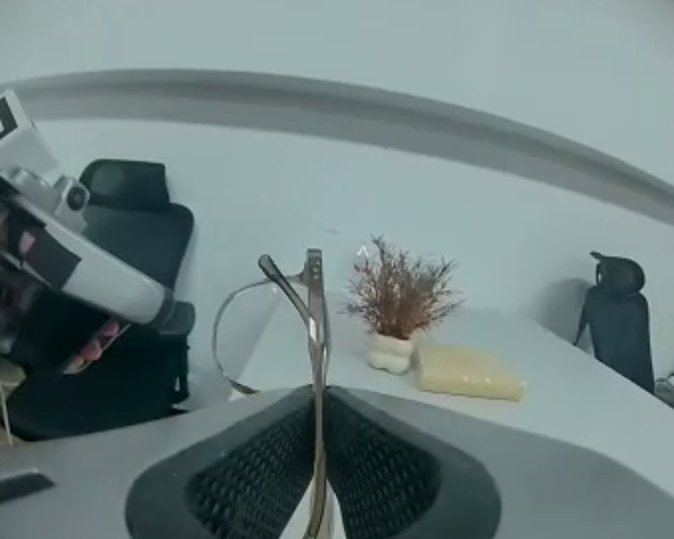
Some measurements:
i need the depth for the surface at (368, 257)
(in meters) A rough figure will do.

The surface at (368, 257) sits 1.16 m from the camera.

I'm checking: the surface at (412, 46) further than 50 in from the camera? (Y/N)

N

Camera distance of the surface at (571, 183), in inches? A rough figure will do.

The surface at (571, 183) appears at a camera distance of 45 in.

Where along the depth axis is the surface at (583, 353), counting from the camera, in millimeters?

In this image, the depth of the surface at (583, 353) is roughly 849 mm.

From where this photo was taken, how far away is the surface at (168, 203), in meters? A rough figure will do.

From where the picture was taken, the surface at (168, 203) is about 1.01 m away.

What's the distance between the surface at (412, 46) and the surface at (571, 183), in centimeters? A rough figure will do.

The actual distance between the surface at (412, 46) and the surface at (571, 183) is close to 93 cm.

